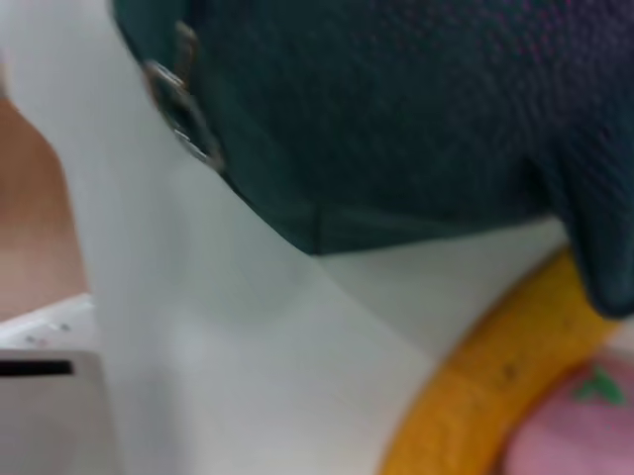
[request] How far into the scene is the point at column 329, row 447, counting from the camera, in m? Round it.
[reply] 0.26 m
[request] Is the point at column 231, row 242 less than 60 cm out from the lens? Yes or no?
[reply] yes
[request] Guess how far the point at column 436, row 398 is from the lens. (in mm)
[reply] 222 mm
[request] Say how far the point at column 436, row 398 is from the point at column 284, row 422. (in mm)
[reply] 77 mm
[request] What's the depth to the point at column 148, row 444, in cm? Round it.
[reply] 28 cm
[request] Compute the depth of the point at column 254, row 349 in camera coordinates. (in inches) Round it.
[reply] 11 in
